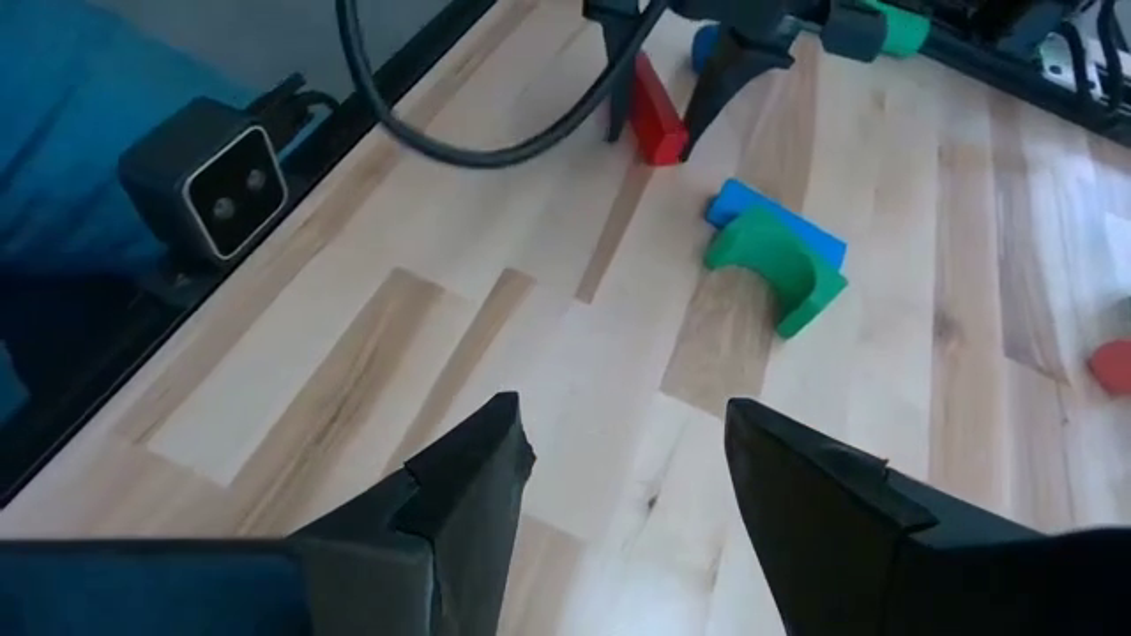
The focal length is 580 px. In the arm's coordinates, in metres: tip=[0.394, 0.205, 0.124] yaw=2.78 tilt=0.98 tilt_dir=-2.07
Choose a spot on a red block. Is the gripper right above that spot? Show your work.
Red block: at (658, 124)
Where the gripper would land: (534, 558)
Error right in the picture ≈ 0.055 m
Error up in the picture ≈ 0.226 m
Picture right, in the arm's axes = (cos(yaw), sin(yaw)) = (cos(2.78), sin(2.78)) = (-0.935, 0.354)
Picture up, in the arm's axes = (-sin(yaw), cos(yaw)) = (-0.354, -0.935)
Move = error right × picture right + error up × picture up = 0.055 × (-0.935, 0.354) + 0.226 × (-0.354, -0.935) = (-0.131, -0.192) m
Goal = tip + move = (0.394, 0.205) + (-0.131, -0.192) = (0.263, 0.013) m
Length of the move = √((-0.131)² + (-0.192)²) = 0.232 m
Lined up (within 0.02 m)? 0.232 ≥ 0.02, so no
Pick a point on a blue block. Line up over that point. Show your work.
Blue block: at (736, 200)
Where the gripper would land: (534, 558)
Error right in the picture ≈ 0.097 m
Error up in the picture ≈ 0.181 m
Picture right, in the arm's axes = (cos(yaw), sin(yaw)) = (cos(2.78), sin(2.78)) = (-0.935, 0.354)
Picture up, in the arm's axes = (-sin(yaw), cos(yaw)) = (-0.354, -0.935)
Move = error right × picture right + error up × picture up = 0.097 × (-0.935, 0.354) + 0.181 × (-0.354, -0.935) = (-0.155, -0.135) m
Goal = tip + move = (0.394, 0.205) + (-0.155, -0.135) = (0.239, 0.070) m
Length of the move = √((-0.155)² + (-0.135)²) = 0.206 m
Lined up before moving (within 0.02 m)? 0.206 ≥ 0.02, so no
